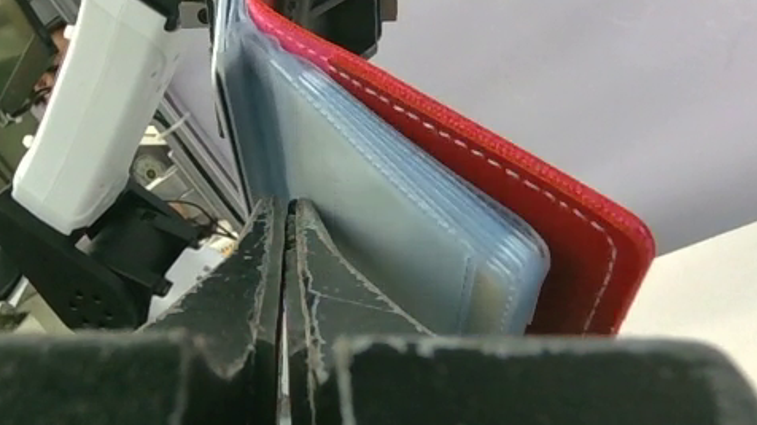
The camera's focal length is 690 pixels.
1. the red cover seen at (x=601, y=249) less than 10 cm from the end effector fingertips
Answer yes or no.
yes
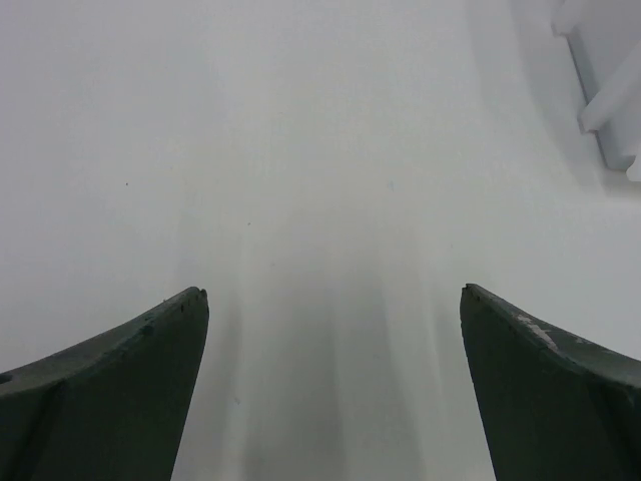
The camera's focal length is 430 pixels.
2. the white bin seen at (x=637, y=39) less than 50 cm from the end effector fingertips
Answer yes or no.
yes
